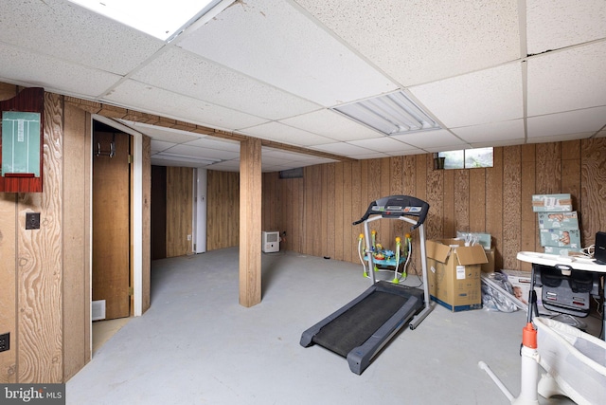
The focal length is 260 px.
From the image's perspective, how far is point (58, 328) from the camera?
1.80 metres

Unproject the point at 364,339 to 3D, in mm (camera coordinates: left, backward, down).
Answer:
(-536, -2275, 1196)

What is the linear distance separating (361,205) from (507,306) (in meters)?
2.62

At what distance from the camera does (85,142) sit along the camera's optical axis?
200cm

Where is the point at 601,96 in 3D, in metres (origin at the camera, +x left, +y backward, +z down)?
(-2.04, -1.77, -0.72)

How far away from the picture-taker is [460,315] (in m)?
2.86

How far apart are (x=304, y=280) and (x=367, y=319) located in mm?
1589

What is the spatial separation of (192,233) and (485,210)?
5.64 meters

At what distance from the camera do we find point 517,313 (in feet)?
9.46

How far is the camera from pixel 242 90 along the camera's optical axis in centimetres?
173

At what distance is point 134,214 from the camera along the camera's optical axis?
284 centimetres

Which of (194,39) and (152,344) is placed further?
(152,344)

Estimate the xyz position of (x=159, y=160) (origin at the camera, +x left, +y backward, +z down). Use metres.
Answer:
(2.69, -4.86, -0.78)

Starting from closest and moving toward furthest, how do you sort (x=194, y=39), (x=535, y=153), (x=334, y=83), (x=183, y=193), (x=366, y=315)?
(x=194, y=39), (x=334, y=83), (x=366, y=315), (x=535, y=153), (x=183, y=193)

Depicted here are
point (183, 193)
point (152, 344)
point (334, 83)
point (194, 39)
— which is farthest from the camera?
point (183, 193)

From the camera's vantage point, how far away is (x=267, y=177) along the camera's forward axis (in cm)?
697

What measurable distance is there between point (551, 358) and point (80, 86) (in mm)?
3404

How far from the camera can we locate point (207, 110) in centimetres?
215

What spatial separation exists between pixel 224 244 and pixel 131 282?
374cm

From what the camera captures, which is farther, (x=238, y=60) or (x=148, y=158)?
(x=148, y=158)

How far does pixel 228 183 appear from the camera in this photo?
22.0 feet

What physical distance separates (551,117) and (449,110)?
3.21 feet

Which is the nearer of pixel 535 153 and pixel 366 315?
pixel 366 315
